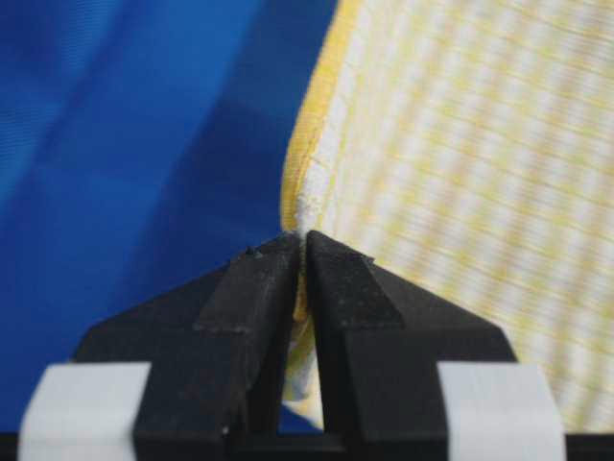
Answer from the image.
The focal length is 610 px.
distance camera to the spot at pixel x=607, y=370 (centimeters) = 19.9
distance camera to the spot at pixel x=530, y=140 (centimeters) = 22.8
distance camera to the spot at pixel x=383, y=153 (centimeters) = 22.3
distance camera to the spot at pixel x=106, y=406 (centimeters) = 6.6
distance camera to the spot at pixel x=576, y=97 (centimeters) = 23.5
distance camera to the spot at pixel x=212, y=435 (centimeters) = 6.4
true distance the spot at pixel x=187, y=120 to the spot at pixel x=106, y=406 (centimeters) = 17.2
